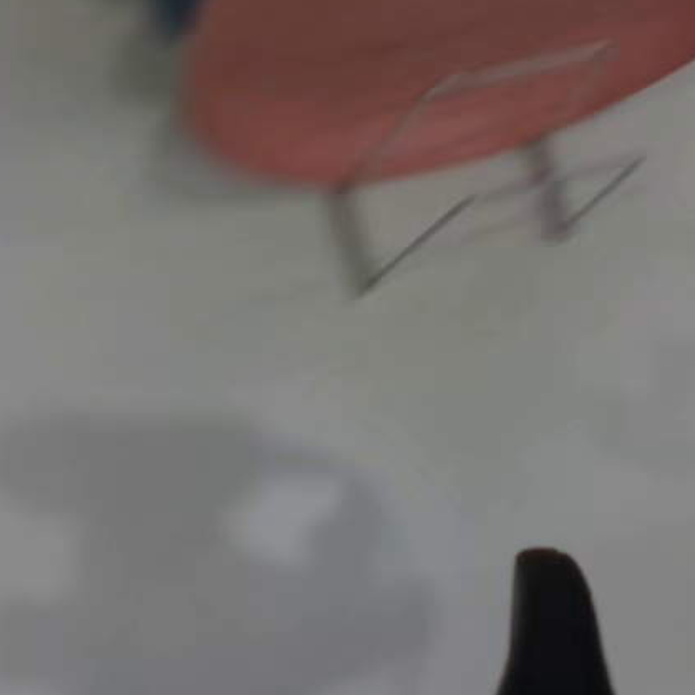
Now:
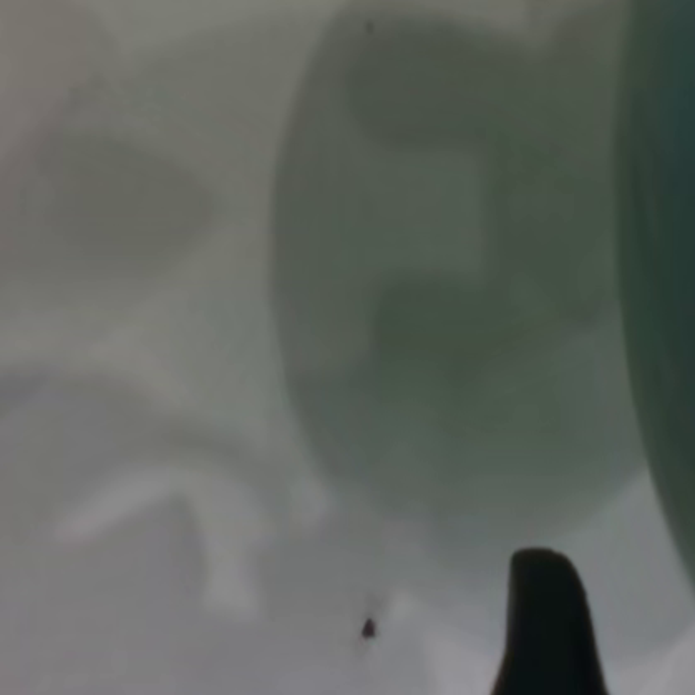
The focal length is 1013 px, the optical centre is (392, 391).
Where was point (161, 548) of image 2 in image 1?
out of view
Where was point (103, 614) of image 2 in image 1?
out of view
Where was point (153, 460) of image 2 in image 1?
out of view
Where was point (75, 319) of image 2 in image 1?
out of view
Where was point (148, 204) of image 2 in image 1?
out of view
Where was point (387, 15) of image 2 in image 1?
out of view
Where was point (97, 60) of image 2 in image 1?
out of view
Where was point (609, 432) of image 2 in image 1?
out of view
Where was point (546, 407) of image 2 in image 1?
out of view
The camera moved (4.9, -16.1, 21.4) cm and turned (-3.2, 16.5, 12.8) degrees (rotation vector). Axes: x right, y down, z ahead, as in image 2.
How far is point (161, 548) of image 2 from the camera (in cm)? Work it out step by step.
Match in image 1: out of view, so can't triangulate
Estimated depth ≈ 23.6 cm
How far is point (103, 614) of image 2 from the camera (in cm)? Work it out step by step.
Match in image 1: out of view, so can't triangulate
Estimated depth ≈ 22.9 cm
